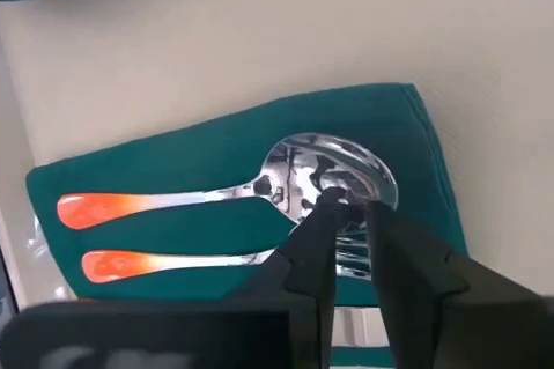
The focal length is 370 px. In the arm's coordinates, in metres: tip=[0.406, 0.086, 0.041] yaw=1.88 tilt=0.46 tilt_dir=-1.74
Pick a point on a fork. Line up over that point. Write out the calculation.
Fork: at (193, 262)
Going straight down, the gripper lands at: (379, 194)
Gap right in the picture ≈ -0.098 m
Gap up in the picture ≈ -0.047 m
Picture right, in the arm's axes = (cos(yaw), sin(yaw)) = (cos(1.88), sin(1.88)) = (-0.304, 0.953)
Picture up, in the arm's axes = (-sin(yaw), cos(yaw)) = (-0.953, -0.304)
Move = gap right × picture right + gap up × picture up = -0.098 × (-0.304, 0.953) + (-0.047) × (-0.953, -0.304) = (0.075, -0.079) m
New position = tip + move = (0.406, 0.086) + (0.075, -0.079) = (0.481, 0.007) m
Length of the move = √(0.075² + (-0.079)²) = 0.109 m
Lined up already (within 0.02 m)? 0.109 ≥ 0.02, so no
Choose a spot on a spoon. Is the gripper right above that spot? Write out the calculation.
Spoon: at (316, 172)
Going straight down, the gripper lands at: (379, 194)
Gap right in the picture ≈ -0.025 m
Gap up in the picture ≈ 0.007 m
Picture right, in the arm's axes = (cos(yaw), sin(yaw)) = (cos(1.88), sin(1.88)) = (-0.304, 0.953)
Picture up, in the arm's axes = (-sin(yaw), cos(yaw)) = (-0.953, -0.304)
Move = gap right × picture right + gap up × picture up = -0.025 × (-0.304, 0.953) + 0.007 × (-0.953, -0.304) = (0.001, -0.026) m
New position = tip + move = (0.406, 0.086) + (0.001, -0.026) = (0.407, 0.060) m
Length of the move = √(0.001² + (-0.026)²) = 0.026 m
Lined up (within 0.02 m)? 0.026 ≥ 0.02, so no
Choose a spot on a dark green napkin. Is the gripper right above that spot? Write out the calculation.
Dark green napkin: at (235, 178)
Going straight down, the gripper lands at: (379, 194)
Gap right in the picture ≈ -0.068 m
Gap up in the picture ≈ 0.001 m
Picture right, in the arm's axes = (cos(yaw), sin(yaw)) = (cos(1.88), sin(1.88)) = (-0.304, 0.953)
Picture up, in the arm's axes = (-sin(yaw), cos(yaw)) = (-0.953, -0.304)
Move = gap right × picture right + gap up × picture up = -0.068 × (-0.304, 0.953) + 0.001 × (-0.953, -0.304) = (0.020, -0.065) m
New position = tip + move = (0.406, 0.086) + (0.020, -0.065) = (0.426, 0.021) m
Length of the move = √(0.020² + (-0.065)²) = 0.068 m
Lined up (within 0.02 m)? 0.068 ≥ 0.02, so no
